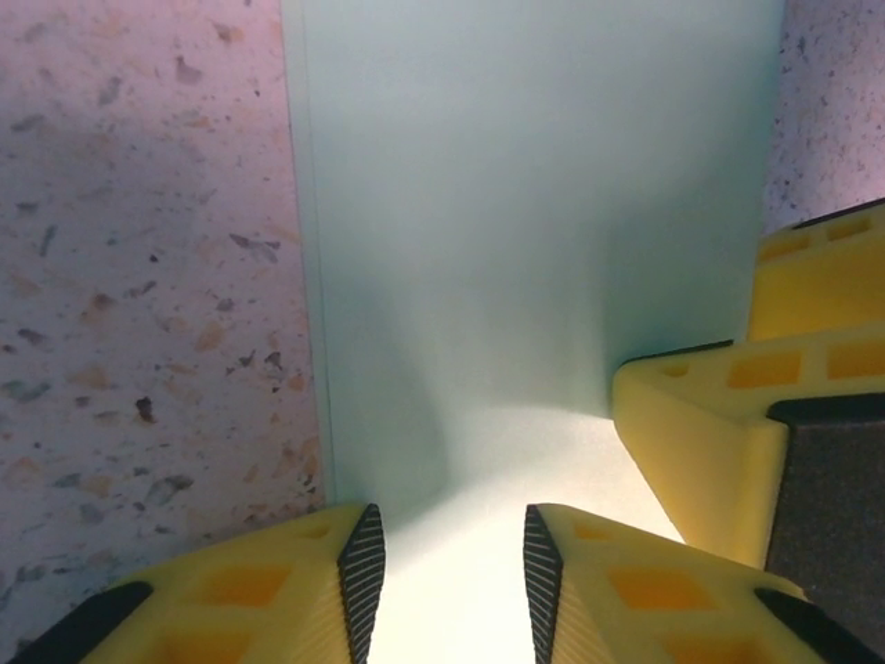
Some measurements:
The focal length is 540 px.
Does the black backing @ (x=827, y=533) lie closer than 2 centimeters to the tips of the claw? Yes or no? no
